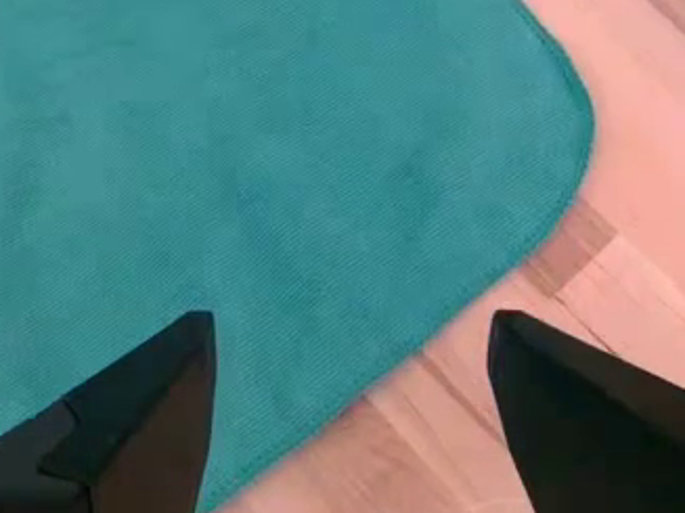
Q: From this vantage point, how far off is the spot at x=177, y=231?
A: From the lens, the spot at x=177, y=231 is about 20.5cm away.
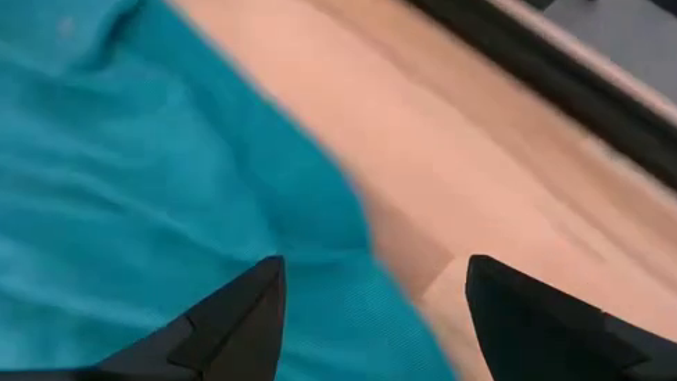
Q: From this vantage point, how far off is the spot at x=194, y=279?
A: From the lens, the spot at x=194, y=279 is about 22.6cm away.
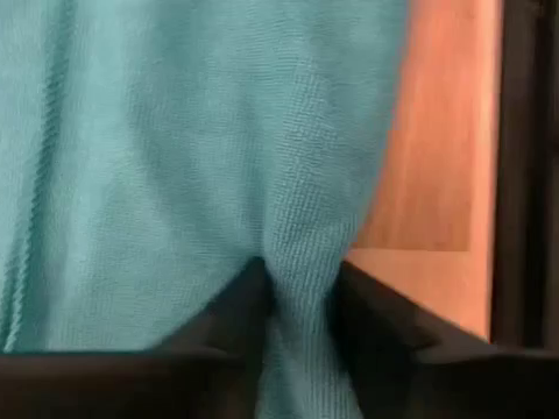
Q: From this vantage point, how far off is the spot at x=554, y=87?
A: From the lens, the spot at x=554, y=87 is about 9.9cm away.
